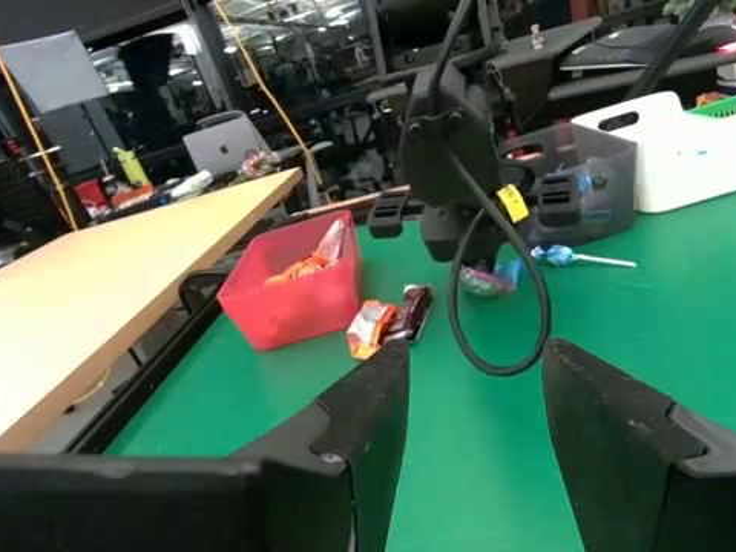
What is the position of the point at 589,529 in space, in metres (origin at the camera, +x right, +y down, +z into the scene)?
(0.037, 0.042, 0.079)

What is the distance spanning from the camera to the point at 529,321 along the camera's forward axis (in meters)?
0.394

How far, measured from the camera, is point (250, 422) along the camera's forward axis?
396 mm

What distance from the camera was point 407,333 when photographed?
42.2cm

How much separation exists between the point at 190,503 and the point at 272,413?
37.7 centimetres

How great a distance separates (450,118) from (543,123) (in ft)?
2.626

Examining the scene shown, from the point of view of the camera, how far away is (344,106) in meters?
2.919

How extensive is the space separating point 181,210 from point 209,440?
3.129 feet

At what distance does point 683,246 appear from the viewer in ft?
1.373

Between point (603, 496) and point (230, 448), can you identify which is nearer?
point (603, 496)

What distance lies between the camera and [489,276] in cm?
44.4

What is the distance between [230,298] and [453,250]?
21.3 cm

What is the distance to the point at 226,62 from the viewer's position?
2.721 m

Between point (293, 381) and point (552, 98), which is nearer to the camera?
point (293, 381)

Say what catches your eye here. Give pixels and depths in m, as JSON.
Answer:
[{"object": "orange candy", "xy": [371, 327], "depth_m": 0.425}, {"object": "red bin", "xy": [290, 282], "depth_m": 0.456}]

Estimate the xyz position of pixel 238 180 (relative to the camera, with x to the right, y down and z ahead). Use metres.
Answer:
(-0.500, -0.374, 2.003)

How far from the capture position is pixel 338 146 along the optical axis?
2945 mm

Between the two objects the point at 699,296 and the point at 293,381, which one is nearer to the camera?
the point at 699,296
